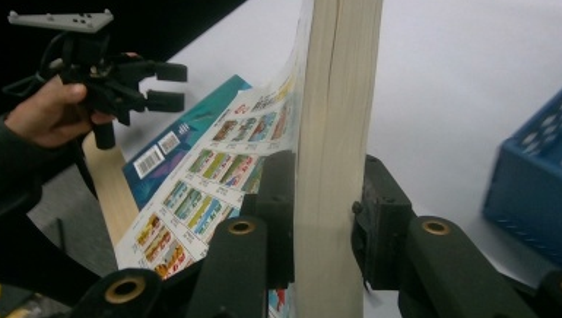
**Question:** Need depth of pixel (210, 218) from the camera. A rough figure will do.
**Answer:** 26 cm

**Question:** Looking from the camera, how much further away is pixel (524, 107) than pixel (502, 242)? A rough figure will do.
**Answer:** 5 cm

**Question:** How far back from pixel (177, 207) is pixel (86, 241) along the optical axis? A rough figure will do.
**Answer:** 103 cm

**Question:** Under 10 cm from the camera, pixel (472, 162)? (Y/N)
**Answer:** N

